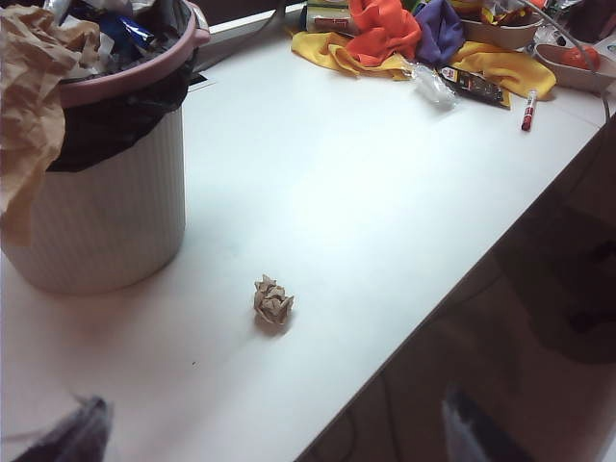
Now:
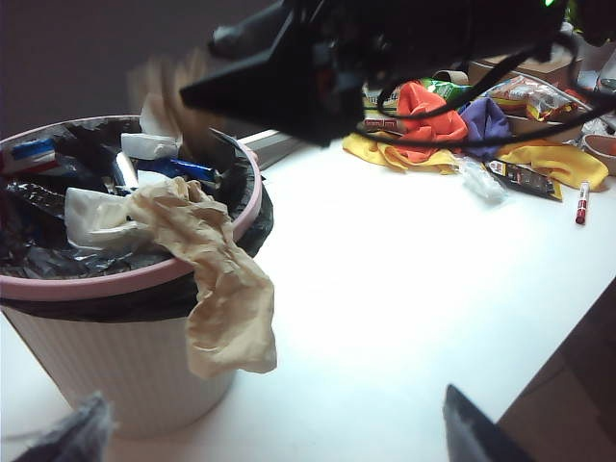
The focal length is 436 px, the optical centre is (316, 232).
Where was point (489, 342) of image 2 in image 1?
[430, 238]
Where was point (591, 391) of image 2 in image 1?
[524, 299]
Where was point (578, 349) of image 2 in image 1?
[515, 262]
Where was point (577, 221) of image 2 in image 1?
[523, 128]
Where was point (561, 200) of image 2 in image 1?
[509, 108]
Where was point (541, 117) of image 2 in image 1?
[495, 21]
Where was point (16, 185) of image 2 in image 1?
out of view
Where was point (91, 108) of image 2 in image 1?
out of view
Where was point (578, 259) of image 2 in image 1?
[520, 163]
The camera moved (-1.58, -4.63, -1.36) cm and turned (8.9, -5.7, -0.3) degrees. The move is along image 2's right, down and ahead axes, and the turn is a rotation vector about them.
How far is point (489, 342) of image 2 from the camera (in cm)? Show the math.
In image 1: (430, 238)
Lens distortion: small
With the camera's turn undone = (430, 238) rotated by (-8.9, 5.7, 0.3) degrees = (480, 309)
Shift in y = 309 − 342 = -33 px
Pixels from centre = 309 − 232 = 77 px
Depth = (focal length × move down − pixels from centre × move ahead) ÷ shift = (436 × (-4.63) − 77 × (-1.36)) ÷ (-33) = (-2018.68 − (-104.72)) ÷ (-33) = -1913.96 ÷ (-33) = 58.0 cm
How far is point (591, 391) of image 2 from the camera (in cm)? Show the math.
In image 1: (524, 299)
Lens distortion: small
With the camera's turn undone = (524, 299) rotated by (-8.9, 5.7, 0.3) degrees = (589, 378)
Shift in y = 378 − 391 = -13 px
Pixels from centre = 378 − 232 = 146 px
Depth = (focal length × move down − pixels from centre × move ahead) ÷ shift = (436 × (-4.63) − 146 × (-1.36)) ÷ (-13) = (-2018.68 − (-198.56)) ÷ (-13) = -1820.12 ÷ (-13) = 140.0 cm
